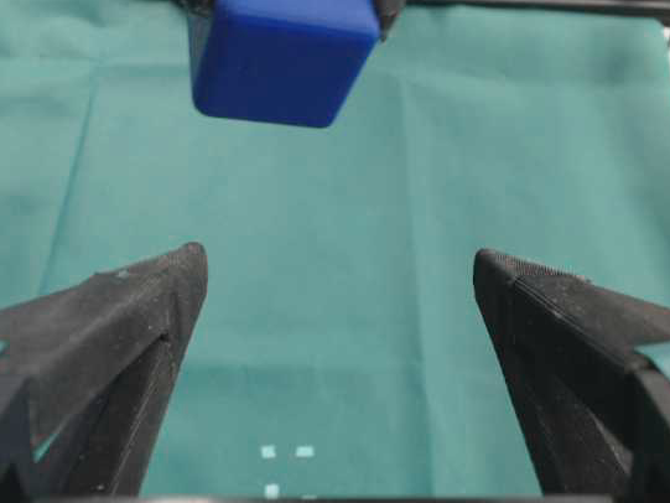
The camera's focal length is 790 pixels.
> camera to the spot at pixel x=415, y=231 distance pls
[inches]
21.5 inches.
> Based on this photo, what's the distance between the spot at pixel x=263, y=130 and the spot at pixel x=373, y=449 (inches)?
10.2 inches.
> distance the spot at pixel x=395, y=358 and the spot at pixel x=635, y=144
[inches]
10.8 inches.
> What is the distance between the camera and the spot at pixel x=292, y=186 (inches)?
22.2 inches.
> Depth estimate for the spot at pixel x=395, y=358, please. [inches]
19.2 inches.
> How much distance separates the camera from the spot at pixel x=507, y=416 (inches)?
18.5 inches.
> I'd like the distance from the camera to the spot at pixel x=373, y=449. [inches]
17.9 inches.
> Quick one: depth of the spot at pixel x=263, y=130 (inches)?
23.3 inches.
